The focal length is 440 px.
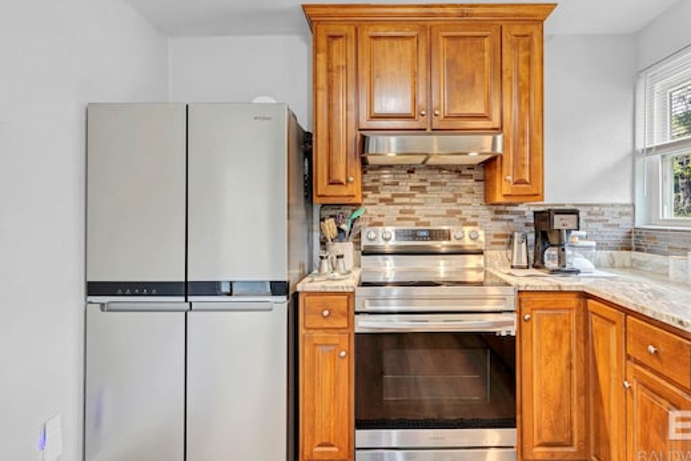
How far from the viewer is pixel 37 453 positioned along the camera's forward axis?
1876 mm

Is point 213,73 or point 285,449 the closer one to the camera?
point 285,449

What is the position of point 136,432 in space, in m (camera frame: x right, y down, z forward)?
(-0.96, 0.93, 2.13)

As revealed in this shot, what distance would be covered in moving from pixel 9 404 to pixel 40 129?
106 cm

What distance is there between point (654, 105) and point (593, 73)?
0.42 m

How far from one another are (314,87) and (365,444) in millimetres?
1874

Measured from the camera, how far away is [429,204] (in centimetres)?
277

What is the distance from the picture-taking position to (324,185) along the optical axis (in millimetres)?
2461

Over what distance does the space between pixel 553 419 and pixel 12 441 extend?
90.0 inches

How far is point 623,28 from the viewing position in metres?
2.56

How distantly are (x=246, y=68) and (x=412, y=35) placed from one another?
3.68 feet

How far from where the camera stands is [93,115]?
2.09 m

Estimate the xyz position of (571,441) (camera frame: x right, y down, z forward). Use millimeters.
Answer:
(1106, 1027, 2090)

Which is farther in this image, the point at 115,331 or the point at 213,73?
the point at 213,73

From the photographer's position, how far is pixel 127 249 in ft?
6.91

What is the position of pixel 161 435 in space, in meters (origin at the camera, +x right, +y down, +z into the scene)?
(-0.85, 0.95, 2.13)

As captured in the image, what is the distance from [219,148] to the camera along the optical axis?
6.77 ft

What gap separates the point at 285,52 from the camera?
9.25ft

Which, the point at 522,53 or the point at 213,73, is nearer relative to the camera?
the point at 522,53

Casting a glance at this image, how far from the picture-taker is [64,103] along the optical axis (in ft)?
6.47

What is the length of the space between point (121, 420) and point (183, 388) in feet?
1.03
